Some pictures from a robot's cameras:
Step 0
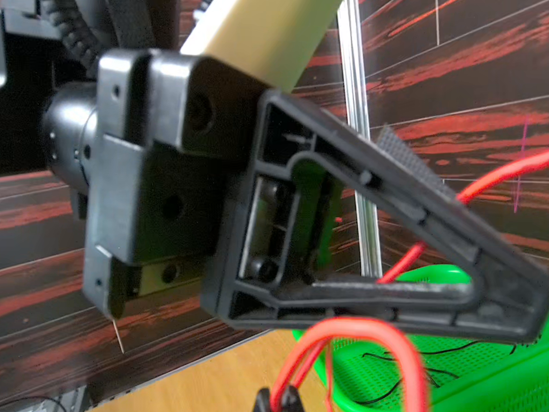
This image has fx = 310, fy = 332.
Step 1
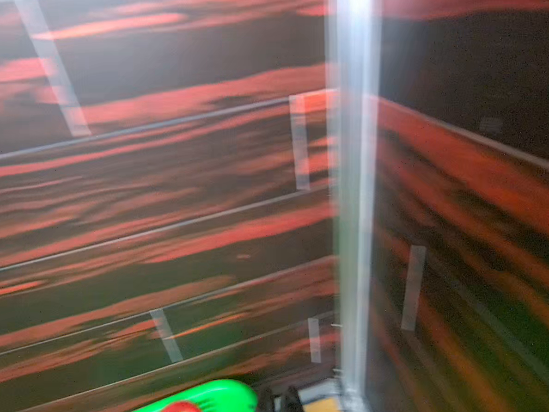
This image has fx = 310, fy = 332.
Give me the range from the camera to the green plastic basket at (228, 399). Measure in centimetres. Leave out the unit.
48.3
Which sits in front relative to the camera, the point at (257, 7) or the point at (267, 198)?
point at (257, 7)
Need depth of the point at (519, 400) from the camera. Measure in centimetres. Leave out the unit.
20.3
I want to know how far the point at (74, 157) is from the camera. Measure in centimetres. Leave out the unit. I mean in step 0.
13.7
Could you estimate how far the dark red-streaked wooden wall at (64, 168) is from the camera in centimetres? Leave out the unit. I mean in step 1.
32.2
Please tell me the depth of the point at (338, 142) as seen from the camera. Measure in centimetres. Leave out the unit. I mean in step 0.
7.9
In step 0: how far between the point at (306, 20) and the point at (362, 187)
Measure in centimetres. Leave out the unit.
5.9
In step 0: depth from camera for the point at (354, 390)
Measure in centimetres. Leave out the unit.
47.6
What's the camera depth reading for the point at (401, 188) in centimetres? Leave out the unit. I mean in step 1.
30.5
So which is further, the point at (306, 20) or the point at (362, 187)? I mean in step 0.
point at (306, 20)
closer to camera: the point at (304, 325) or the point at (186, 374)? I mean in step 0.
point at (304, 325)
